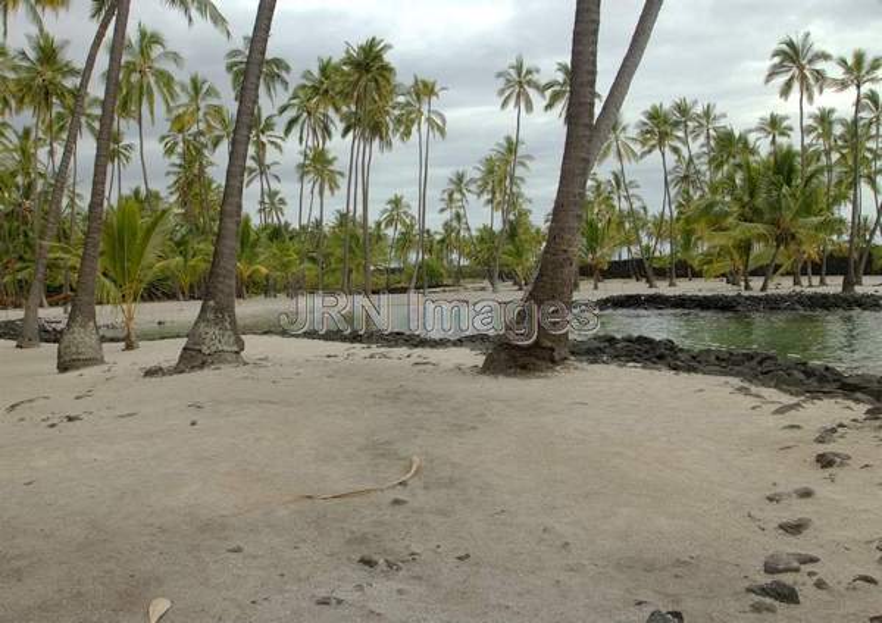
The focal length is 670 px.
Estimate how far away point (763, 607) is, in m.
2.580
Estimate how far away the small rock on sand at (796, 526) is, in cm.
334.4
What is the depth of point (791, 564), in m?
2.932
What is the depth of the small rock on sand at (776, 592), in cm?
268.2
